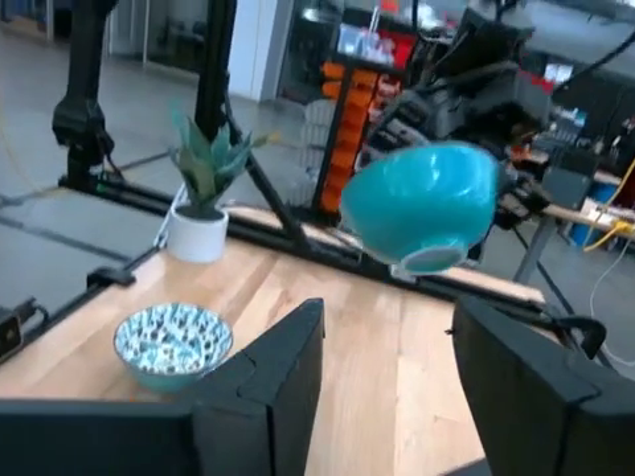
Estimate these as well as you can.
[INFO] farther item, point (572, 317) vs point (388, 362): Point (572, 317).
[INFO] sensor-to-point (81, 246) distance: 8 feet.
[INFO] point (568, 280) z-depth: 12 feet.
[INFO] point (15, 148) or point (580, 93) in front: Point (15, 148).
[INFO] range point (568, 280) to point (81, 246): 12 feet.
